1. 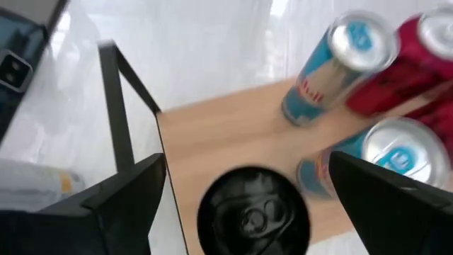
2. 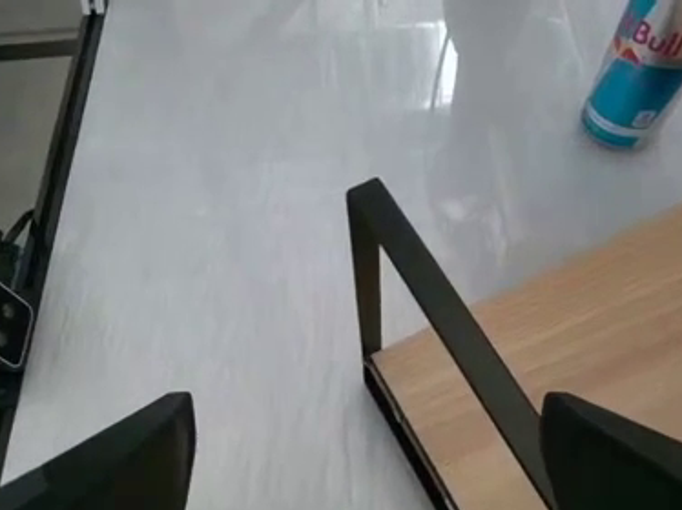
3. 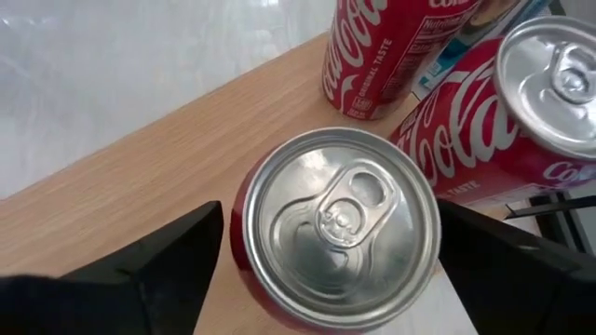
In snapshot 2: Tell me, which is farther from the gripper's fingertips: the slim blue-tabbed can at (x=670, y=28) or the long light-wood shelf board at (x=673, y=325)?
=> slim blue-tabbed can
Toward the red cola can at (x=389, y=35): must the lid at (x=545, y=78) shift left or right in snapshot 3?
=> left
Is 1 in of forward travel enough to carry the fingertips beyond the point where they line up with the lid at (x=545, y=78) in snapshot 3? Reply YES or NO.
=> YES.
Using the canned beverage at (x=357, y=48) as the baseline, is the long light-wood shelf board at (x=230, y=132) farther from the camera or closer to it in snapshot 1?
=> farther
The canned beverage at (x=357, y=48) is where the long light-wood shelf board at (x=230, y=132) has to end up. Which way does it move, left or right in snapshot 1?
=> right
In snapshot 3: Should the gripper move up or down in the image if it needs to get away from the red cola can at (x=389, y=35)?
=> down
